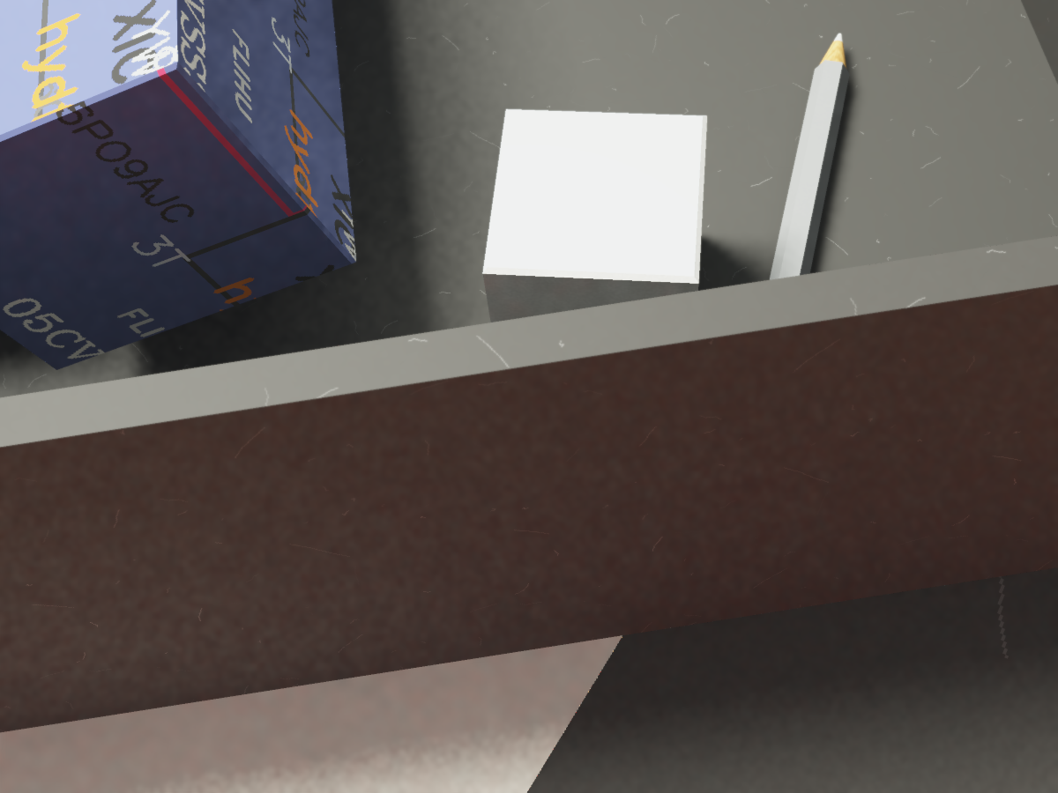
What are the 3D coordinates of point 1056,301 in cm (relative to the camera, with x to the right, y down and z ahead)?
(8.1, -1.5, 21.8)

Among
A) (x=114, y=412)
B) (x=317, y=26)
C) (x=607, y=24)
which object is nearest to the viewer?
(x=114, y=412)

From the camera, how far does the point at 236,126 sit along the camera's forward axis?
26.9 cm

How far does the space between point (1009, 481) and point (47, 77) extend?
0.648ft

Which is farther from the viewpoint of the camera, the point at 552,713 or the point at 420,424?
the point at 552,713

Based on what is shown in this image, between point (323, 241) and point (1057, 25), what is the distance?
210 mm

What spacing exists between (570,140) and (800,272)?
68 millimetres

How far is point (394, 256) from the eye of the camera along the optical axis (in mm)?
370

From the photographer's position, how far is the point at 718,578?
296 mm

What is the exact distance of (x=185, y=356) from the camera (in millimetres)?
359

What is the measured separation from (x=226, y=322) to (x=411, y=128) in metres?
0.076

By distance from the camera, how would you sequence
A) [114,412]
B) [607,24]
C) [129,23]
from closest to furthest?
1. [114,412]
2. [129,23]
3. [607,24]

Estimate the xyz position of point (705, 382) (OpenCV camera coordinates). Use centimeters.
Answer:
(2.8, -0.2, 22.5)

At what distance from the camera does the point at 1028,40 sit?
1.287ft

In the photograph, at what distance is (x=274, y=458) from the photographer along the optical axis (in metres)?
0.227

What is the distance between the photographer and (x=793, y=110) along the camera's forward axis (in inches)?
15.17

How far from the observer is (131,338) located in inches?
12.64

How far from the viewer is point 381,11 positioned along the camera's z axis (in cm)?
41.4

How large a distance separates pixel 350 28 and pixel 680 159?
0.136 meters

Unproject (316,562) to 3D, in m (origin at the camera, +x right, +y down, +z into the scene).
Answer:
(-0.039, 0.031, 0.262)

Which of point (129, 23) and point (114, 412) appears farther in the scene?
point (129, 23)
